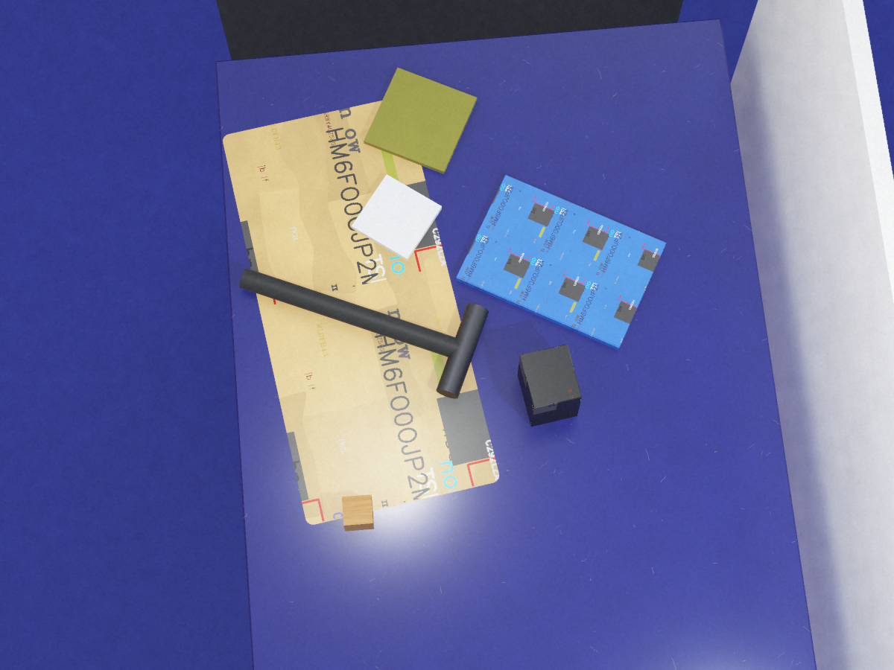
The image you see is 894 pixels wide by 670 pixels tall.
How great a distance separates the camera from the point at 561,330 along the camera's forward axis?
2235 millimetres

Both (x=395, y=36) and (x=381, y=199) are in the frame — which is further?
(x=395, y=36)

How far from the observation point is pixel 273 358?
2226mm

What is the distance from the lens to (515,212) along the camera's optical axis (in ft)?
7.437

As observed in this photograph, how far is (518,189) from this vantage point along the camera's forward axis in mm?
2275

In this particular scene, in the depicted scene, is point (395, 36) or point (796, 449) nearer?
point (796, 449)

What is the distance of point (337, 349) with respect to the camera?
2.229 meters

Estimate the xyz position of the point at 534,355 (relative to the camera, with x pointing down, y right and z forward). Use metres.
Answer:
(0.023, 0.098, 2.138)

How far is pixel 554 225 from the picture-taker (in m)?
2.262

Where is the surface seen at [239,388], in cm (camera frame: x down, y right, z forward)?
(6.3, -24.1, 221.5)

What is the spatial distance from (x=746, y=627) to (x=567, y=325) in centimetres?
40.2

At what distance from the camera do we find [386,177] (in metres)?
2.283

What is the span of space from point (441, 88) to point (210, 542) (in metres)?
1.005

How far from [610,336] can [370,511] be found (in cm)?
34.9

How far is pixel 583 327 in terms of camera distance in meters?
2.224

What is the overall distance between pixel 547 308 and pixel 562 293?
0.026 metres

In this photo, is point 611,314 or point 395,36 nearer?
point 611,314
